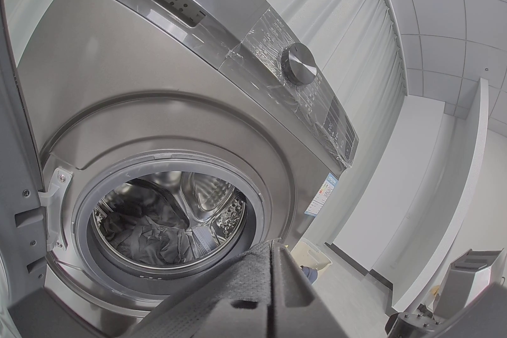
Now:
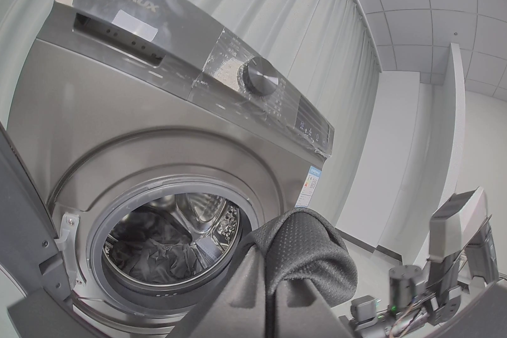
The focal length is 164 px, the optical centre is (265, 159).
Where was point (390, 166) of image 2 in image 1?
[399, 191]
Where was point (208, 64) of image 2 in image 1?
[248, 37]
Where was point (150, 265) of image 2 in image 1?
[140, 244]
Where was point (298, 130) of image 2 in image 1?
[325, 131]
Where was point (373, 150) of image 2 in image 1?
[386, 172]
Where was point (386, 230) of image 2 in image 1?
[382, 256]
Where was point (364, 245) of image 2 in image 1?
[358, 266]
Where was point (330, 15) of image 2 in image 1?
[366, 28]
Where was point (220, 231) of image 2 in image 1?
[219, 223]
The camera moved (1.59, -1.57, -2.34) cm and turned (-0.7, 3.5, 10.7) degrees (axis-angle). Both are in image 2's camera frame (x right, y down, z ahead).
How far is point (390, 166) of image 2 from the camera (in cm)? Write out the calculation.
Match in image 1: (399, 191)
Lens distortion: too large to triangulate
Depth by eye ≈ 205.6 cm
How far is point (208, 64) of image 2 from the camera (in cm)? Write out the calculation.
Match in image 1: (248, 37)
Lens distortion: too large to triangulate
Depth by eye ≈ 17.8 cm
